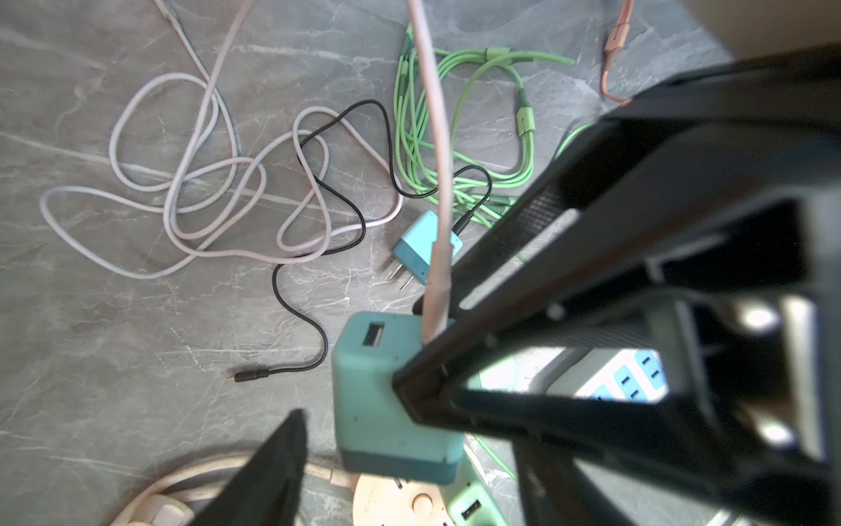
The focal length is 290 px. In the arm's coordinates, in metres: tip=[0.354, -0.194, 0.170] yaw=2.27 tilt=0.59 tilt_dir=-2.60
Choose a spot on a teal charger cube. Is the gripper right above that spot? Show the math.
Teal charger cube: at (386, 446)
Where the gripper would land: (407, 428)
Gap right in the image ≈ -0.007 m
Gap up in the image ≈ -0.002 m
Image right, in the arm's axes = (cos(yaw), sin(yaw)) = (cos(2.27), sin(2.27)) = (-0.644, 0.765)
Image up, in the arm's axes = (-sin(yaw), cos(yaw)) = (-0.765, -0.644)
Move = gap right × image right + gap up × image up = -0.007 × (-0.644, 0.765) + (-0.002) × (-0.765, -0.644) = (0.006, -0.004) m
Target = tip + move = (0.354, -0.194) + (0.006, -0.004) = (0.360, -0.198) m
Length of the move = √(0.006² + (-0.004)²) = 0.007 m
Lined up (within 0.02 m)? 0.007 < 0.02, so yes
